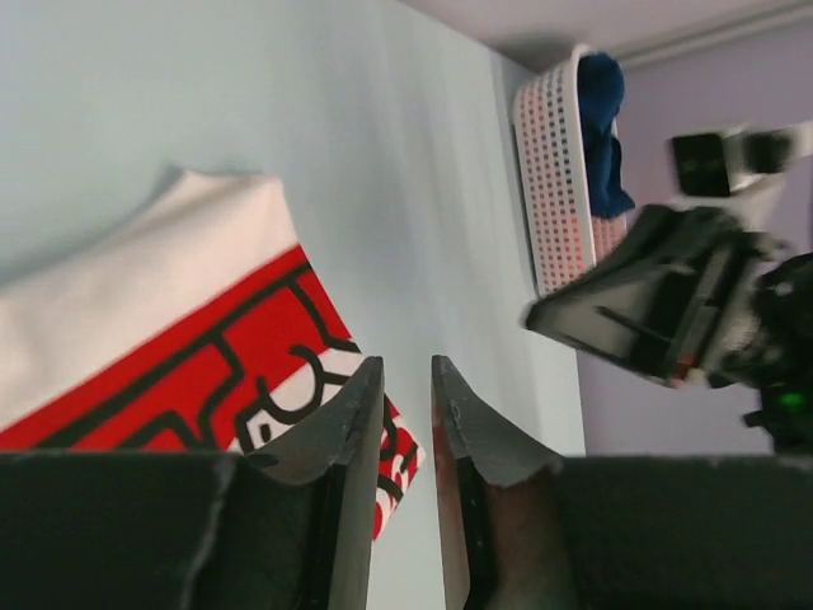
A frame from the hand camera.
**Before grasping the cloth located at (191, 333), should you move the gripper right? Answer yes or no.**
no

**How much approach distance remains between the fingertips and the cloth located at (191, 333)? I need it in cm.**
Approximately 5.9 cm.

